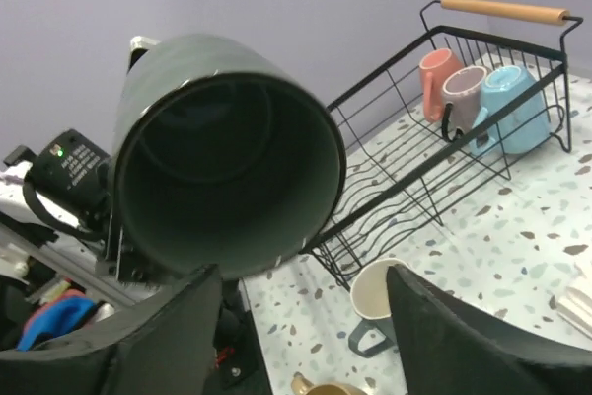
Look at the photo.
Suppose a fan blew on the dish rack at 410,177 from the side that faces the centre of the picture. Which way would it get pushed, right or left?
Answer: Right.
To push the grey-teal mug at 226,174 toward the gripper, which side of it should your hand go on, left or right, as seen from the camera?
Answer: Left.
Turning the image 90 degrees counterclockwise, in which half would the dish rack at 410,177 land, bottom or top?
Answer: Top.
